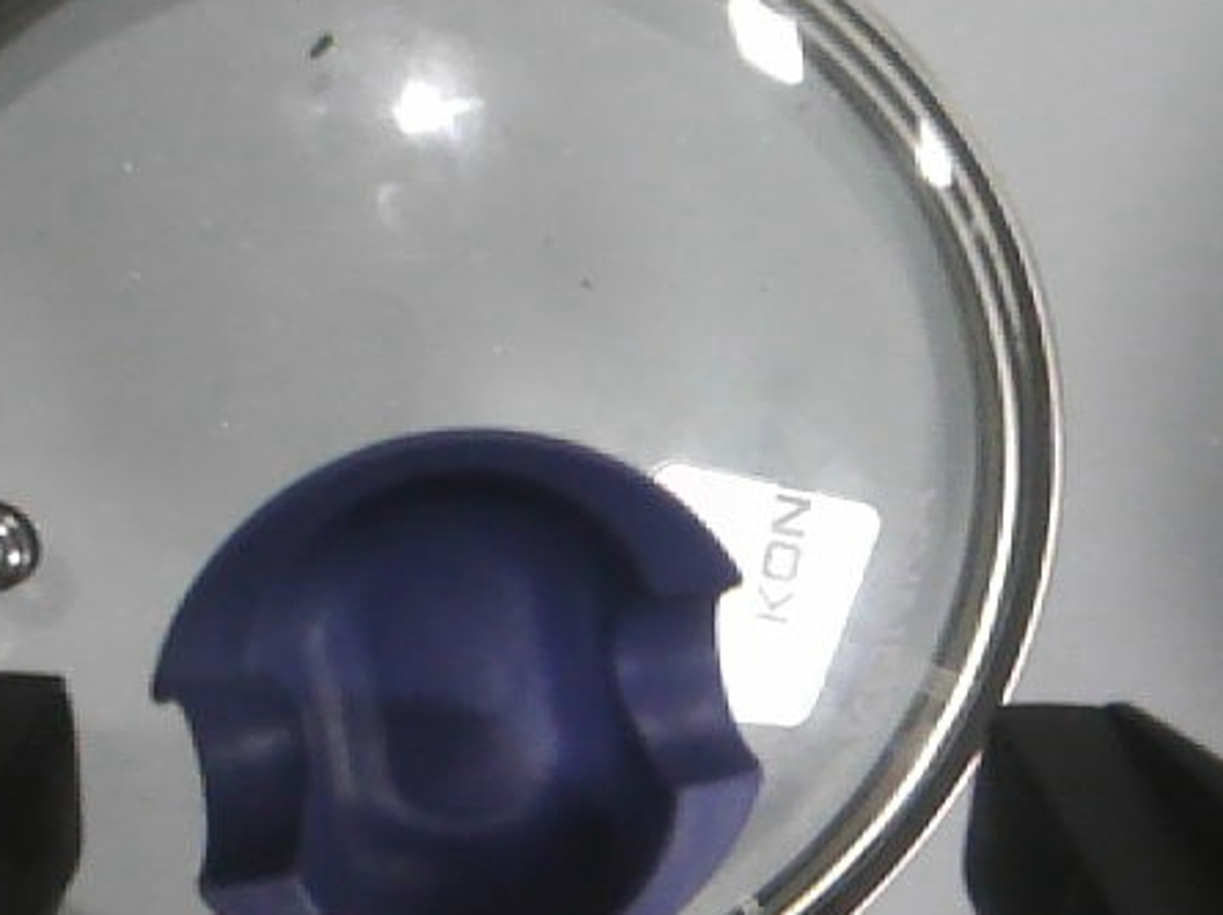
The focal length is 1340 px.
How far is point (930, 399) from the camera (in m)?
0.193
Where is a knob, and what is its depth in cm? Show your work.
Position in the image: (457, 713)
Edge pixels: (201, 776), (718, 658)
Span in pixels = √((718 - 201)² + (776 - 658)²) = 530 px
Actual span ≈ 5.1 cm
Distance = focal length × actual span / span in pixels = 1340 × 5.1 / 530 = 12.9 cm
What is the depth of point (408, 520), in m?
0.128
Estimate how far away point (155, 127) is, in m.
0.166
